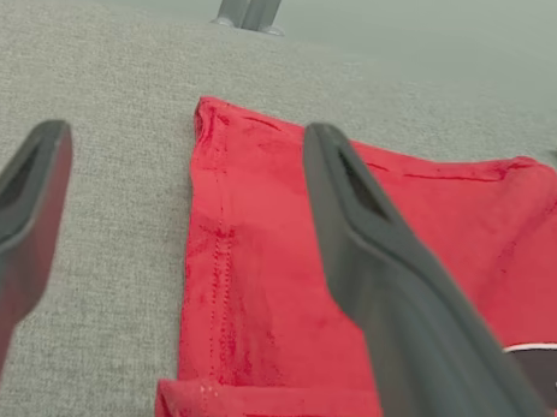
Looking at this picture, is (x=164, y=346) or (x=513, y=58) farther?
(x=513, y=58)

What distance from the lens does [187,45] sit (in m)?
0.39

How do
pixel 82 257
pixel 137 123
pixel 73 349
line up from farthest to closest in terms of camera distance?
1. pixel 137 123
2. pixel 82 257
3. pixel 73 349

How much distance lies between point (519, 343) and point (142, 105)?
0.21 m

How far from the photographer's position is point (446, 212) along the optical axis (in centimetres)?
31.3

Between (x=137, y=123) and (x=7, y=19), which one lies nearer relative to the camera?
(x=137, y=123)

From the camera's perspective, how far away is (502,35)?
0.85 m

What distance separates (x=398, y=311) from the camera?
0.08 meters

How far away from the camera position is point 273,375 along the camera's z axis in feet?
0.69

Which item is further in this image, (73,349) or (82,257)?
(82,257)

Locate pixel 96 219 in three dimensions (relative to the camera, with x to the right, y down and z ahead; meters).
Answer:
(-0.076, 0.005, 0.243)

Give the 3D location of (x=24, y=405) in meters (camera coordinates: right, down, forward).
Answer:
(-0.079, 0.062, 0.184)

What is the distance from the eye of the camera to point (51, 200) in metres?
0.09

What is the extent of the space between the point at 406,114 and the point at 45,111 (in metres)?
0.24

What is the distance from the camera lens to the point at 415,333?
0.07 meters

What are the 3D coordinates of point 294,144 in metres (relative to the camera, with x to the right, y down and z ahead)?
(0.008, -0.034, 0.309)

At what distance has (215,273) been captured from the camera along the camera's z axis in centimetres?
23.4

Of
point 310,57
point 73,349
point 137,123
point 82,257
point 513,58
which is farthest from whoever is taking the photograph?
point 513,58

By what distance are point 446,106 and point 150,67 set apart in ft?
0.71

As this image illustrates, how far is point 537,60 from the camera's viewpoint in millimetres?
892

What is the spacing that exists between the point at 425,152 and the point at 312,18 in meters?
0.46

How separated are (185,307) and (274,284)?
0.04 meters
